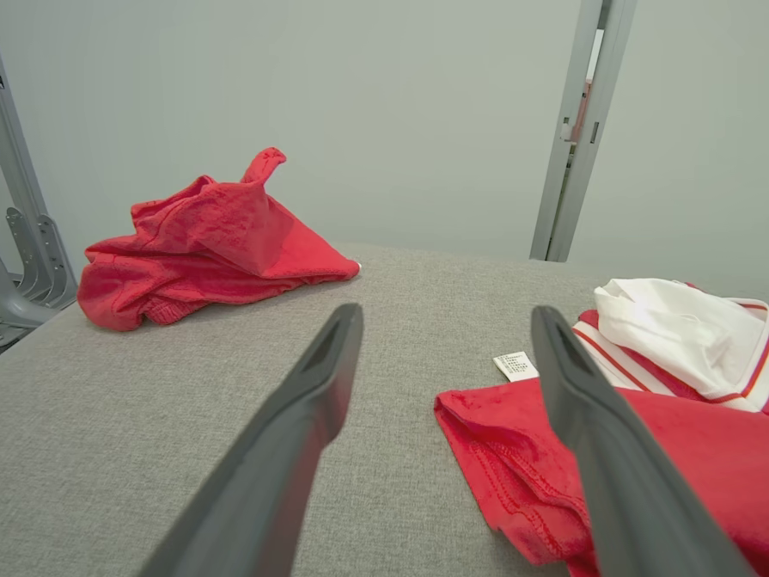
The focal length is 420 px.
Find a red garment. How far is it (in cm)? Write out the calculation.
Position in the image: (202, 245)
Edges: (193, 182), (223, 303)
Size in pixels = sqrt((223 - 193)^2 + (303 - 182)^2) = 125 px
True size: about 10.1 cm
Distance from the camera = focal length * true size / size in pixels = 420 * 10.1 / 125 = 33.9 cm
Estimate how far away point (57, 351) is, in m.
0.307
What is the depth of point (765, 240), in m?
0.780
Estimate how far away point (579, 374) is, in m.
0.083
